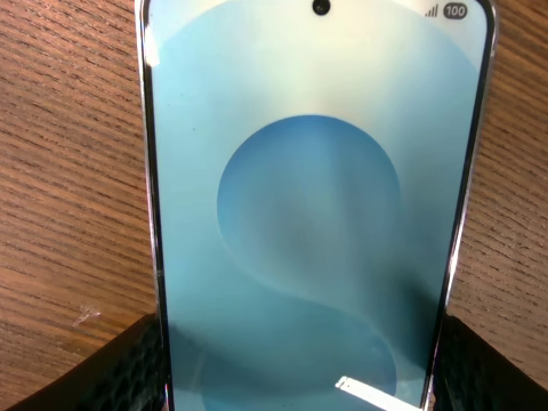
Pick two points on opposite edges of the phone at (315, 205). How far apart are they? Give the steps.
Real span ≈ 6.7 cm
Endpoints: (150, 205), (464, 205)
Span in pixels = 464 - 150 = 314 px
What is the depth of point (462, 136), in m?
0.075
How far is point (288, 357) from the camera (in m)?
0.089
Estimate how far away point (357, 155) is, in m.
0.075
